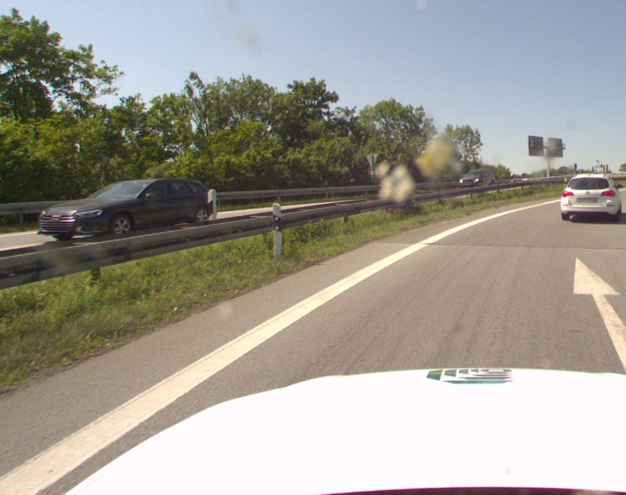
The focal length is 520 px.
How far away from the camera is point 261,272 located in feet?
27.0

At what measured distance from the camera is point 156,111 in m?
30.2

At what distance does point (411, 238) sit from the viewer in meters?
12.1

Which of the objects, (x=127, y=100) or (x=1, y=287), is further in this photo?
(x=127, y=100)

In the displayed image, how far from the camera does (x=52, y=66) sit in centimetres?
2741

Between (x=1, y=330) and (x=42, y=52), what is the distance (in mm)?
25967

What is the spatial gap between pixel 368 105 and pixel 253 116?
1682cm

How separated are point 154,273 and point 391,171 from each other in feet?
110

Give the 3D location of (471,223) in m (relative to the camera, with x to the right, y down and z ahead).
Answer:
(4.72, -0.64, 15.07)

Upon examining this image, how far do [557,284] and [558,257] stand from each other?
2250 millimetres

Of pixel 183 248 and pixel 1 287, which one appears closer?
pixel 1 287

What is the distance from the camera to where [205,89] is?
35.2 meters

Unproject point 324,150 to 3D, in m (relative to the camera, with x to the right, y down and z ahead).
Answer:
(0.97, -6.98, 38.85)

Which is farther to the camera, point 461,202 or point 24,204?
point 461,202

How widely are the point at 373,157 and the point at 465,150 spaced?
26.3 m

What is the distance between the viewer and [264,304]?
21.6ft

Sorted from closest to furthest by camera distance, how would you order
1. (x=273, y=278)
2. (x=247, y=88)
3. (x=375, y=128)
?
(x=273, y=278)
(x=247, y=88)
(x=375, y=128)

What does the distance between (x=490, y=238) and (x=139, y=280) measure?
6977 millimetres

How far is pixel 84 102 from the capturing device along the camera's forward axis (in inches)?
1141

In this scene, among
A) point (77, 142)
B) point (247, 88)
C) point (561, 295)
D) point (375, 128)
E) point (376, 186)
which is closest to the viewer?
point (561, 295)

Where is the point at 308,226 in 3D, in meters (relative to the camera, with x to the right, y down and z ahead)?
(0.00, -0.48, 12.04)

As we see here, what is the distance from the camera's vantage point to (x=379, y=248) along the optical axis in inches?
418

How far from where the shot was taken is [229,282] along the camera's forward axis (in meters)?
7.63
